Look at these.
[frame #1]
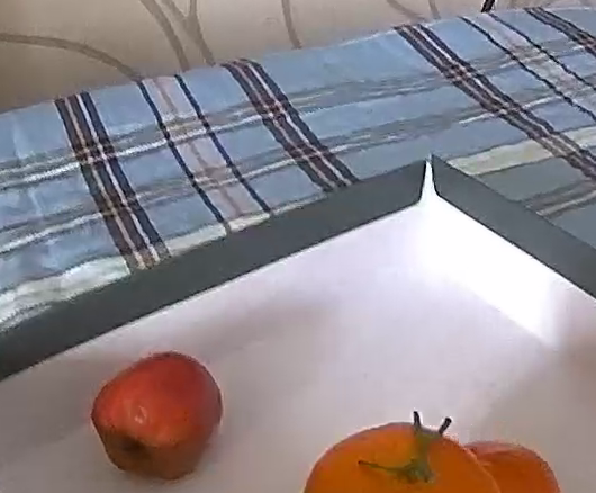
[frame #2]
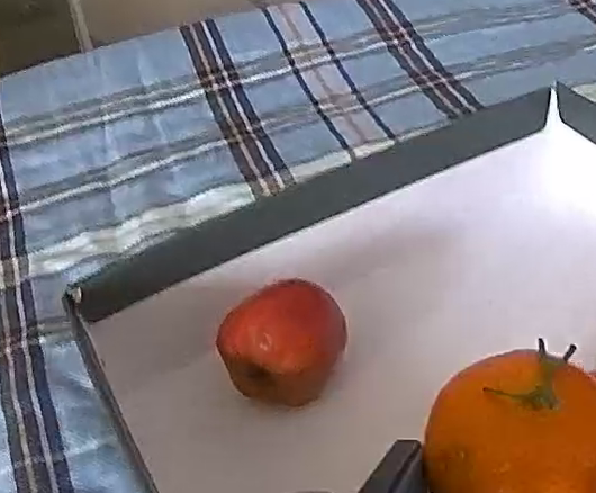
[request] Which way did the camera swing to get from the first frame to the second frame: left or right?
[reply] left
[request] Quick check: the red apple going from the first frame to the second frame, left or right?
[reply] right
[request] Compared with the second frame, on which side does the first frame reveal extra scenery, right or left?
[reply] right
